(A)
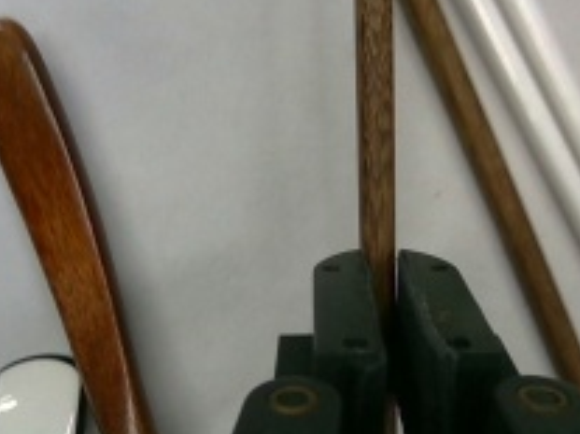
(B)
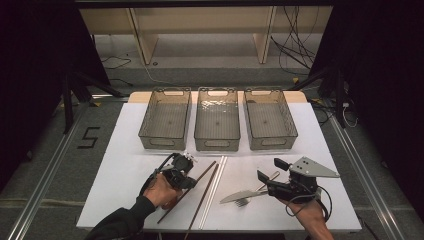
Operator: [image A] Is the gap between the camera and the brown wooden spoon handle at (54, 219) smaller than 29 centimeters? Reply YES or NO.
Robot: YES
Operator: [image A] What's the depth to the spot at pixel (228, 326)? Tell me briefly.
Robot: Close to 12.4 centimeters.
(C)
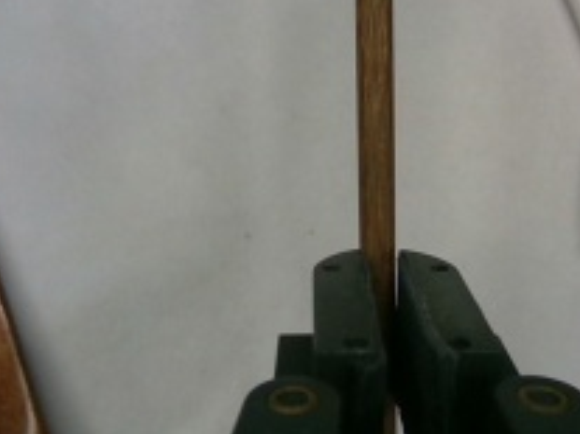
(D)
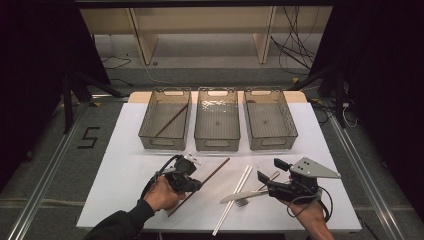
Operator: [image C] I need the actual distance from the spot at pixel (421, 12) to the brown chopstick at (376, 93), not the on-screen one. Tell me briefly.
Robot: Somewhere around 8.5 centimeters.
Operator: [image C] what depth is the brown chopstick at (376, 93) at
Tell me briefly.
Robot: About 9.2 centimeters from the camera.
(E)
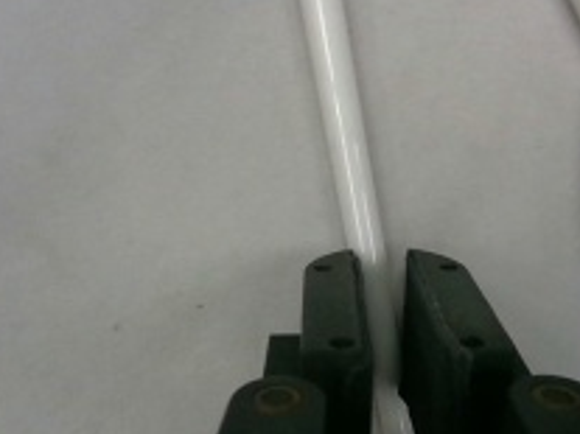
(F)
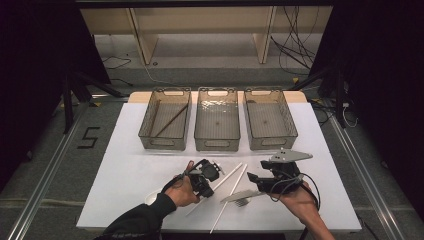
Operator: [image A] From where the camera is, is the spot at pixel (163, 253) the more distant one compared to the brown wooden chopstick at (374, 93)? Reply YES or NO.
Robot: YES
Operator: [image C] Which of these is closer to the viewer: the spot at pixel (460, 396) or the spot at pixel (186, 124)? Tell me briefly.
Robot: Pretty sure it's the spot at pixel (460, 396).
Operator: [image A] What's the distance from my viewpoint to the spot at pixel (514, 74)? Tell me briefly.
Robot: I'd say 13.8 centimeters.
